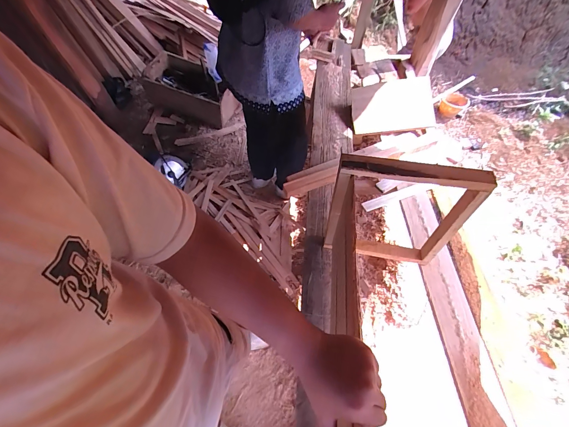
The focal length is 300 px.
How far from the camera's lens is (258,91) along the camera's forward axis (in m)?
1.166

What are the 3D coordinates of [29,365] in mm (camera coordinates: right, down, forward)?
(-145, 86, 168)

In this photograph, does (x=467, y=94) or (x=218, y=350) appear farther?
(x=467, y=94)

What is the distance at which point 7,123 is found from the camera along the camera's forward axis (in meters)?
0.177

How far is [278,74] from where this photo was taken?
3.646 feet

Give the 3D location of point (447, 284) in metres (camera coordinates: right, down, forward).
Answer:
(0.433, 0.187, 0.787)

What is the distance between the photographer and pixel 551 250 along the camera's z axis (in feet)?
6.454

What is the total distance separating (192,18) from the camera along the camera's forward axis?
2.252 meters

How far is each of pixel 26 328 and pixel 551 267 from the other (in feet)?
8.496

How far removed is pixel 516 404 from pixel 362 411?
538mm

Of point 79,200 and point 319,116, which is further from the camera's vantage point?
point 319,116

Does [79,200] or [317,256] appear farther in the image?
[317,256]

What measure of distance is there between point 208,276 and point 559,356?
7.609ft

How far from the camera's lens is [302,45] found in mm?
2196

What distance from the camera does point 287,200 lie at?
1.693 metres

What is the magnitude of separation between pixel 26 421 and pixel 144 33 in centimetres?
282.6

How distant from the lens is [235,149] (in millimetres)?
1943

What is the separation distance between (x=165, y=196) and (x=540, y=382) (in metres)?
2.361

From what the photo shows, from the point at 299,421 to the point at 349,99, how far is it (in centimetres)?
103.5

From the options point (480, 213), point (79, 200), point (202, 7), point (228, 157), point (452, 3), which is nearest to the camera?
point (79, 200)

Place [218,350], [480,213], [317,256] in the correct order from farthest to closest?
[480,213], [317,256], [218,350]

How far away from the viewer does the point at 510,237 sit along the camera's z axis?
2.030 m

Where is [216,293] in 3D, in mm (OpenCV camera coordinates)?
(-88, 103, 381)
